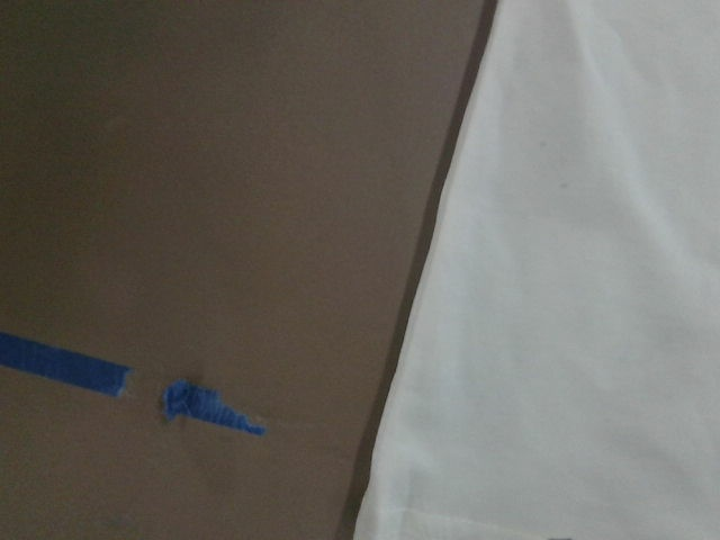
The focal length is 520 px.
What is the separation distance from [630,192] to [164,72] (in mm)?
155

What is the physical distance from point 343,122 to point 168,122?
0.055 meters

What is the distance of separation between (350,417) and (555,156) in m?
0.108

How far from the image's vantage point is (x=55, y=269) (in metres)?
0.165

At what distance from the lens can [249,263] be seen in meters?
0.167

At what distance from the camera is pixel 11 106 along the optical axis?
163 mm

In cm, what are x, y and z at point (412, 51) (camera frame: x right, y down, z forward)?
(1.7, -7.1, 16.8)

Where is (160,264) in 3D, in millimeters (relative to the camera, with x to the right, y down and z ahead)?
(-64, -3, 166)

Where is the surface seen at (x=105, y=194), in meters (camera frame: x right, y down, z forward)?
(-0.080, -0.025, 0.165)

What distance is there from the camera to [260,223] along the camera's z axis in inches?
6.58

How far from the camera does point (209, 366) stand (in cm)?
16.7

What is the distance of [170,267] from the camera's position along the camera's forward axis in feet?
0.545

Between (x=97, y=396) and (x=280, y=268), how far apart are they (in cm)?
7.1

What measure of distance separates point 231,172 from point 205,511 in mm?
109

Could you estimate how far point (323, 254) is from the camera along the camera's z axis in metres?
0.168

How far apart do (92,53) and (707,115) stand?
0.655 feet

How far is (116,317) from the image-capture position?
0.166 metres

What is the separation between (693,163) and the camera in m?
0.173
